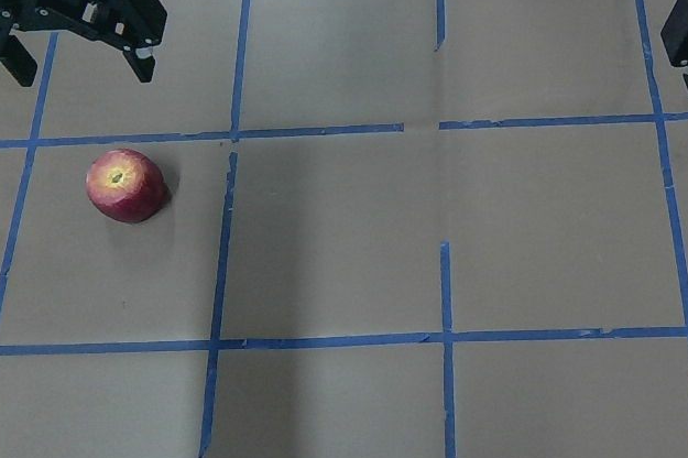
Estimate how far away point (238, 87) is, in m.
0.920
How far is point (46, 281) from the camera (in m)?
0.833
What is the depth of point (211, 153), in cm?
89.0
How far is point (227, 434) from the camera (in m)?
0.760
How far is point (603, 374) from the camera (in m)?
0.766
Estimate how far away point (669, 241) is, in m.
0.815
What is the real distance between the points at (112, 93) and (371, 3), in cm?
33.2
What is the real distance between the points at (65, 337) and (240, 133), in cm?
28.3
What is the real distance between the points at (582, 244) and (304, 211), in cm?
30.5
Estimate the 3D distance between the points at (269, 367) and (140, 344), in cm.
14.0
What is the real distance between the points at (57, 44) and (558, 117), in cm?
62.2
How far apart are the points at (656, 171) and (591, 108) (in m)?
0.101
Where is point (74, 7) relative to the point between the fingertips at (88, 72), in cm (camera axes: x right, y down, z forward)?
2.5, -3.6, -7.8
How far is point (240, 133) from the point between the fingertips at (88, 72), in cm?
31.6
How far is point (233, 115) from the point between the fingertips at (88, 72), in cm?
31.6
